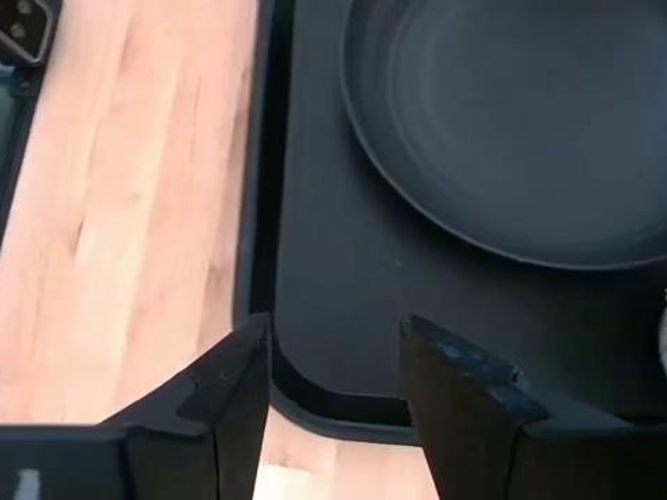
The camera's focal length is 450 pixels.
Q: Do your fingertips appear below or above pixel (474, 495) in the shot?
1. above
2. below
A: 1
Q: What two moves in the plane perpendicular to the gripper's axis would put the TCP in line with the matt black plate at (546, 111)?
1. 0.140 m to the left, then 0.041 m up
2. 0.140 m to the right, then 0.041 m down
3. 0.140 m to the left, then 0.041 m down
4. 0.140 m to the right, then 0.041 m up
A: 4
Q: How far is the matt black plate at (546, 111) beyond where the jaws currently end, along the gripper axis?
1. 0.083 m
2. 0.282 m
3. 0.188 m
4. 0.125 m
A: 3
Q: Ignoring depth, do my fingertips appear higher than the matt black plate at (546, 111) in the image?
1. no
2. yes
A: 1
